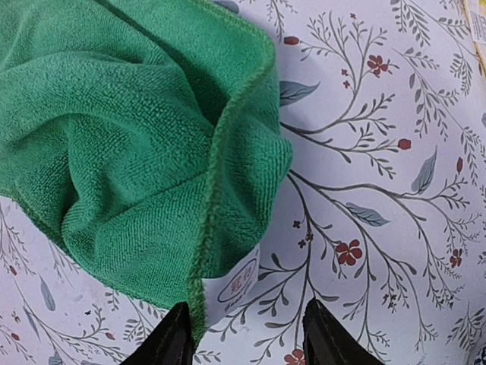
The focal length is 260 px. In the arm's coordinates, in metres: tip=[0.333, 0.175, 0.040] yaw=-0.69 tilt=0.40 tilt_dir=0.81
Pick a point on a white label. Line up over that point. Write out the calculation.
White label: at (225, 292)
Going straight down, the gripper lands at: (247, 301)
Gap right in the image ~ -0.009 m
Gap up in the image ~ 0.011 m
Image right, in the arm's axes = (cos(yaw), sin(yaw)) = (cos(-0.69), sin(-0.69)) = (0.771, -0.637)
Image up, in the arm's axes = (-sin(yaw), cos(yaw)) = (0.637, 0.771)
Move = gap right * image right + gap up * image up = -0.009 * (0.771, -0.637) + 0.011 * (0.637, 0.771) = (0.000, 0.014) m
New position = tip + move = (0.333, 0.175) + (0.000, 0.014) = (0.333, 0.189) m
Length of the move = sqrt(0.000**2 + 0.014**2) = 0.014 m
Already lined up (within 0.02 m)? 0.014 < 0.02, so yes
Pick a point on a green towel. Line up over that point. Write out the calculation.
Green towel: at (146, 156)
Going straight down, the gripper lands at: (247, 301)
Gap right in the image ~ -0.037 m
Gap up in the image ~ 0.063 m
Image right, in the arm's axes = (cos(yaw), sin(yaw)) = (cos(-0.69), sin(-0.69)) = (0.771, -0.637)
Image up, in the arm's axes = (-sin(yaw), cos(yaw)) = (0.637, 0.771)
Move = gap right * image right + gap up * image up = -0.037 * (0.771, -0.637) + 0.063 * (0.637, 0.771) = (0.012, 0.072) m
New position = tip + move = (0.333, 0.175) + (0.012, 0.072) = (0.345, 0.247) m
Length of the move = sqrt(0.012**2 + 0.072**2) = 0.073 m
Already lined up (within 0.02 m)? 0.073 >= 0.02, so no
